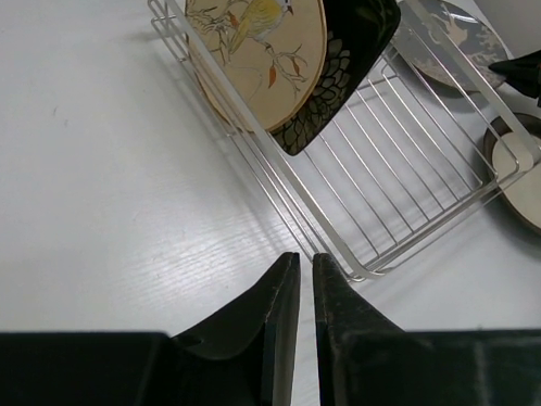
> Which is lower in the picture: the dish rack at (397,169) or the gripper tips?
In the picture, the gripper tips appear lower than the dish rack at (397,169).
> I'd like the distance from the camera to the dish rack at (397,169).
The camera is 548 mm from the dish rack.
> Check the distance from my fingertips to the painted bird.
Distance is 322 mm.
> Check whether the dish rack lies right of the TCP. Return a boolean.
true
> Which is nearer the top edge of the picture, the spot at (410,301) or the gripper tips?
The gripper tips are nearer the top of the picture than the spot at (410,301).
